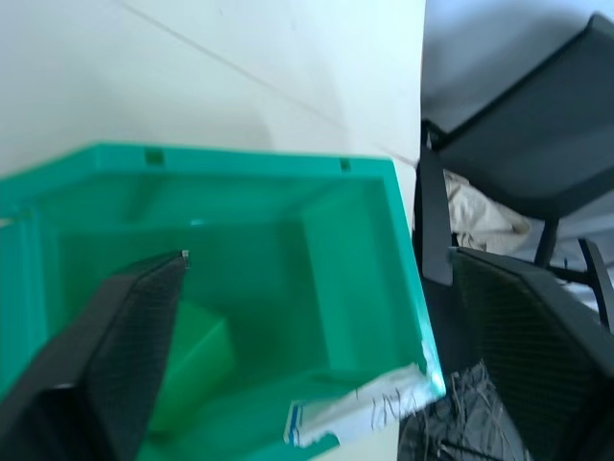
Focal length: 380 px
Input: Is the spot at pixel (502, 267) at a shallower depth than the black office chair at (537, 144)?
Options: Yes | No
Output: Yes
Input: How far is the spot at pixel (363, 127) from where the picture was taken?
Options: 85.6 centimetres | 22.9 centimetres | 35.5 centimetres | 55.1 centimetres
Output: 35.5 centimetres
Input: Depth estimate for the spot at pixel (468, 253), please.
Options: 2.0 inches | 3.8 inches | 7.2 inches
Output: 3.8 inches
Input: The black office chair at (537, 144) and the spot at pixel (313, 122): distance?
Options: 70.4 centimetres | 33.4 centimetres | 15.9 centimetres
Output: 70.4 centimetres
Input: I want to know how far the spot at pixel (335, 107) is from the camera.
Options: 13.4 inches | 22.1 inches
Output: 13.4 inches
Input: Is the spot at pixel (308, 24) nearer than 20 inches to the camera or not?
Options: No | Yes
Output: Yes
